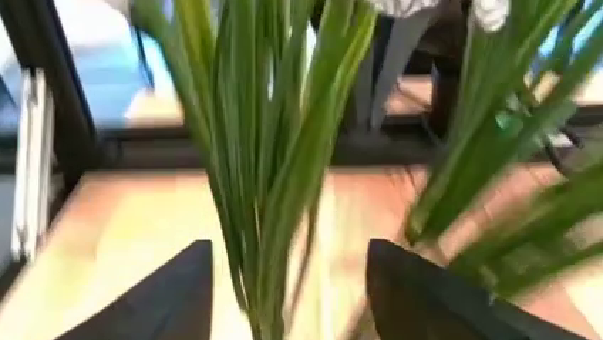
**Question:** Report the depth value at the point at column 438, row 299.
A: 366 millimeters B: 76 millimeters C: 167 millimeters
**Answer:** B

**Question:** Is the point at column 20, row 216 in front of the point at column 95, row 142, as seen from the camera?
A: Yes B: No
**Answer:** A

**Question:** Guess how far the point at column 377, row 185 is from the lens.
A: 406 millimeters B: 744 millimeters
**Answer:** A

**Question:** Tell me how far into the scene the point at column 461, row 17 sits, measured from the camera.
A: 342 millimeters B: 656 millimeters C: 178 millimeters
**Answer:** A

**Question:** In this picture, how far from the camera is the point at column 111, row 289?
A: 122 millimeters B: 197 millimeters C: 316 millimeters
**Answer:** C

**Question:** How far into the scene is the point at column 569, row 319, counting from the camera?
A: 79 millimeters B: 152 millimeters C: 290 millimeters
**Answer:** C

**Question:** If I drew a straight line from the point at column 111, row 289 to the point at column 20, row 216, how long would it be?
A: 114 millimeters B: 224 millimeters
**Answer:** A

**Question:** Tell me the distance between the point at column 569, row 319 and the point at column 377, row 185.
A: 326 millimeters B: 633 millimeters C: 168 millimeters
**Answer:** C

